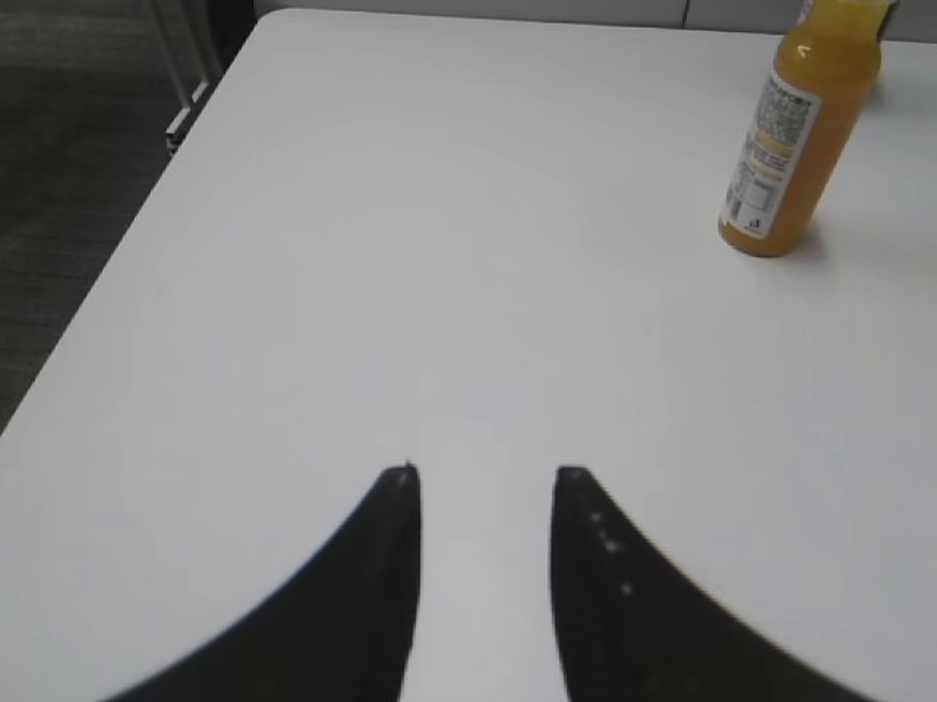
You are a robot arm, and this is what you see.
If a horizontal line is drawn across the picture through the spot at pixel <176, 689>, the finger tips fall above it.
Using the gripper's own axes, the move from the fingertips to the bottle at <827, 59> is 17.8 centimeters right, 7.3 centimeters up and 29.8 centimeters forward.
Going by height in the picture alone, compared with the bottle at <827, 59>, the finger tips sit lower.
